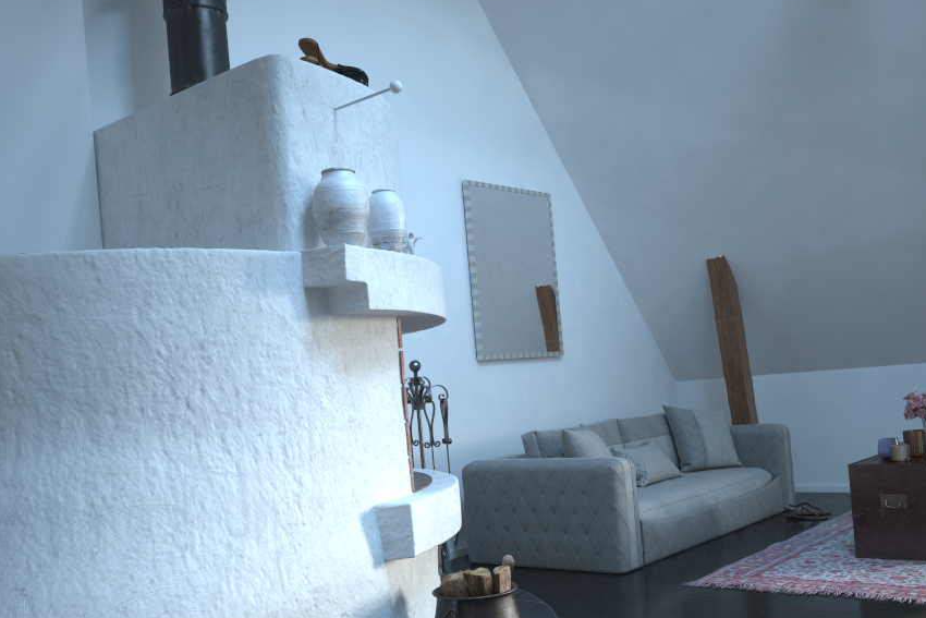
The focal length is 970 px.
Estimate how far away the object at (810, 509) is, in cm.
653.9
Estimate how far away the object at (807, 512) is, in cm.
639.8
